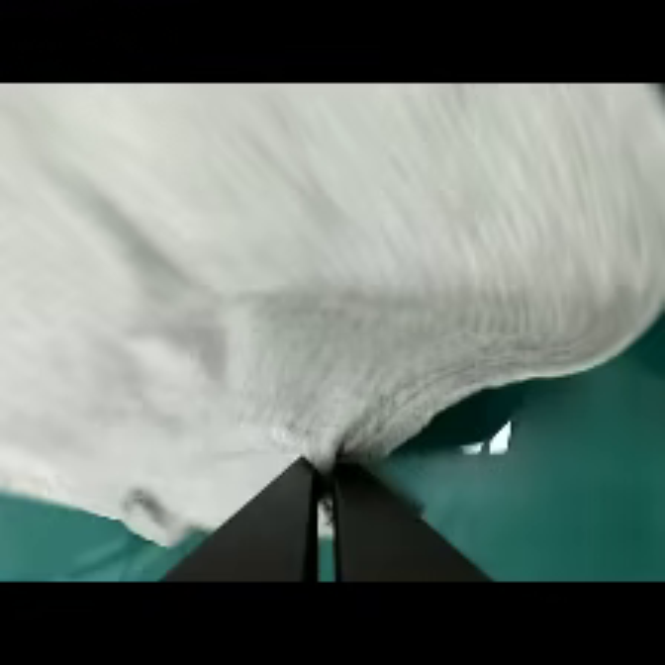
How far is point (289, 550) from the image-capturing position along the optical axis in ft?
0.38

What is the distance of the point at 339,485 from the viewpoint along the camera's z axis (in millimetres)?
145

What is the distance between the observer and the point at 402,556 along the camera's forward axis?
111 mm

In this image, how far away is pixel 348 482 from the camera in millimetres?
146

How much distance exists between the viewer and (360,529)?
0.405 ft

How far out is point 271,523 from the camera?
0.12 metres

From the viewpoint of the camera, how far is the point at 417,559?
110 mm

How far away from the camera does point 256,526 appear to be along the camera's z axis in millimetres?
123
